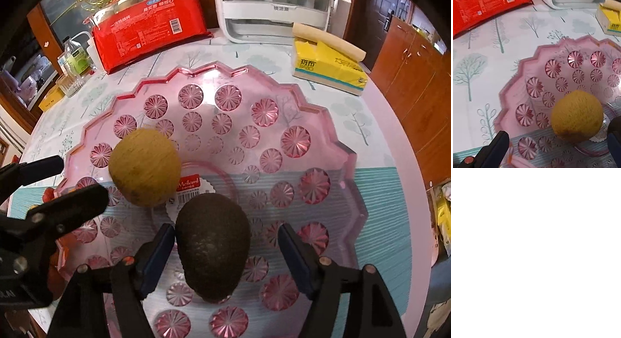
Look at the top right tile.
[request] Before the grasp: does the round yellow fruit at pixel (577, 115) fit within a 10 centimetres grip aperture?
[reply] yes
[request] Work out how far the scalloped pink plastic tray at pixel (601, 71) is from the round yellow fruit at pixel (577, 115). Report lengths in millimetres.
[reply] Best guess: 121 millimetres.
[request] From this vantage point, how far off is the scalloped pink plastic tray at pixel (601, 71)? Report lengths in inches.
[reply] Depth: 8.9 inches.
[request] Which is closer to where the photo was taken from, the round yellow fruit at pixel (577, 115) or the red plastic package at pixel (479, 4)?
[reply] the round yellow fruit
